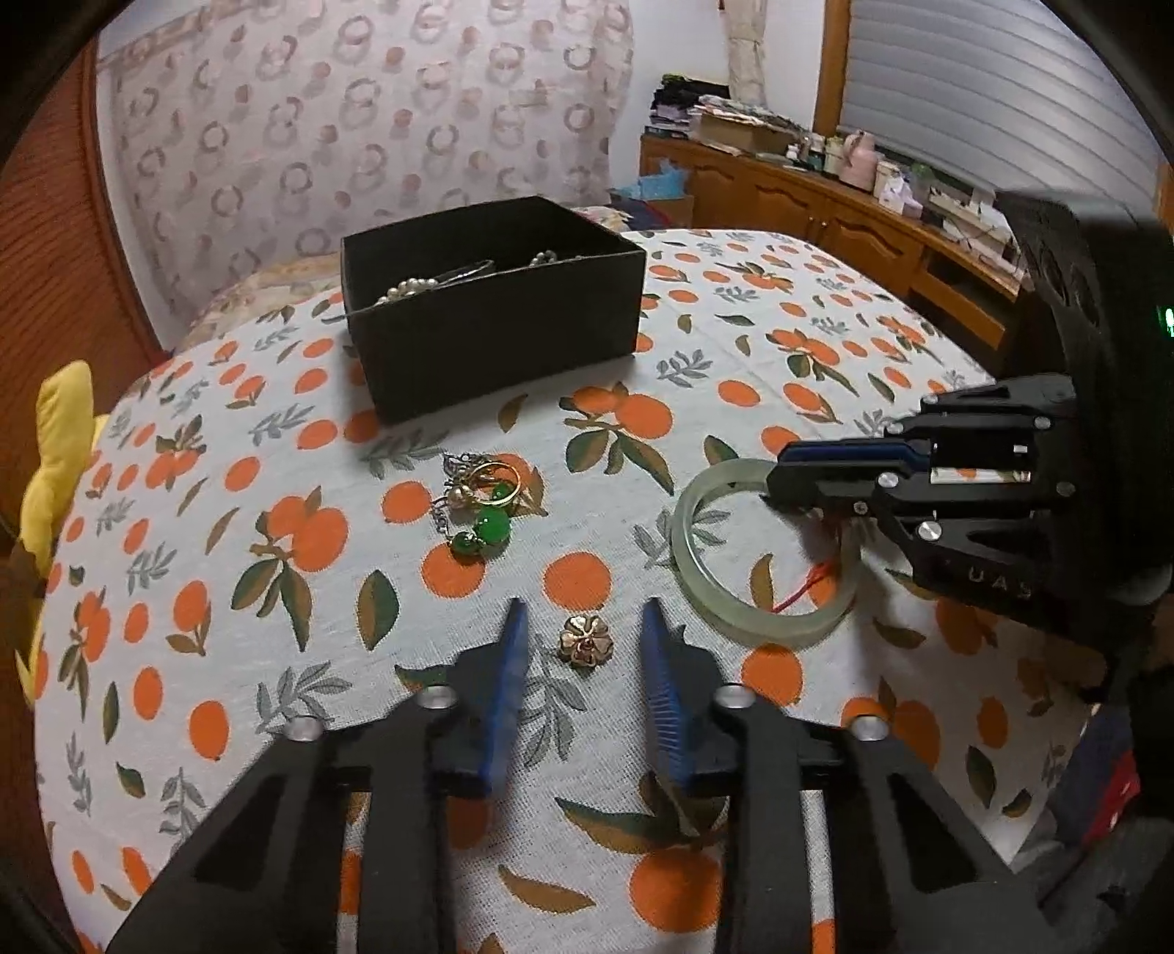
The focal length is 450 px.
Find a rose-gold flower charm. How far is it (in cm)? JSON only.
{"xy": [585, 643], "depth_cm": 12.3}
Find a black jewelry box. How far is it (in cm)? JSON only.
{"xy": [454, 343], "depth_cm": 16.7}
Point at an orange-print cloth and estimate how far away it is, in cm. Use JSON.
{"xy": [254, 564], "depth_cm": 13.5}
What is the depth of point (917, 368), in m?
0.244
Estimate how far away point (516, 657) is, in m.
0.101
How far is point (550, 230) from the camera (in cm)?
24.3
